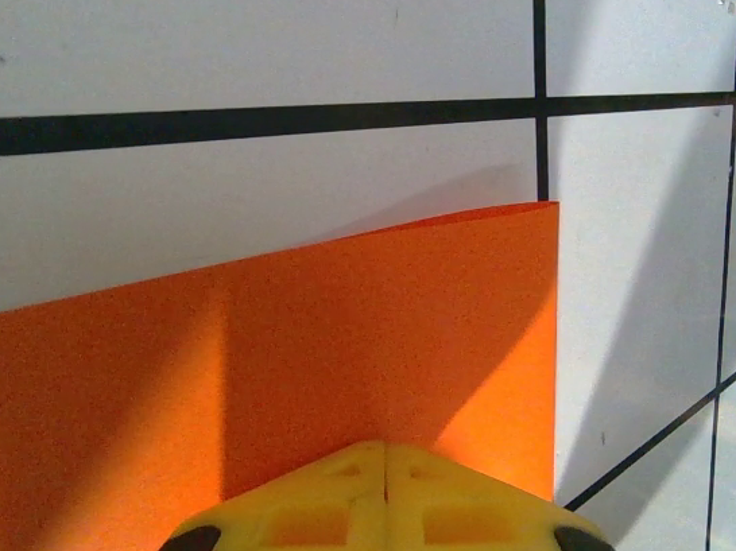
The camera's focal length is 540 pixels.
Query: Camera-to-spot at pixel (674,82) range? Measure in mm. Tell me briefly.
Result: About 140 millimeters from the camera.
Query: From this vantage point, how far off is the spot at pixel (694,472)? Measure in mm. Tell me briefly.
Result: Roughly 186 millimeters.
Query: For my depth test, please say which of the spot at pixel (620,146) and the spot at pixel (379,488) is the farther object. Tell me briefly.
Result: The spot at pixel (620,146) is further.
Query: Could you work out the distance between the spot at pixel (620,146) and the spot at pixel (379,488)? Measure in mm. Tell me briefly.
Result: They're about 101 millimeters apart.
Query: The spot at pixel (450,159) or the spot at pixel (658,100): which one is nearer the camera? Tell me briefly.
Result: The spot at pixel (450,159) is closer to the camera.
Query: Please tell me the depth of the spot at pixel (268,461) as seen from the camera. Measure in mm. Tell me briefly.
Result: Roughly 79 millimeters from the viewpoint.
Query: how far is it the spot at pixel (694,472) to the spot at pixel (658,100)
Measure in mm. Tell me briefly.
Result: It comes to 131 millimeters.
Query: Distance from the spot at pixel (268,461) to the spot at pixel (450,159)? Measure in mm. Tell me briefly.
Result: 59 millimeters
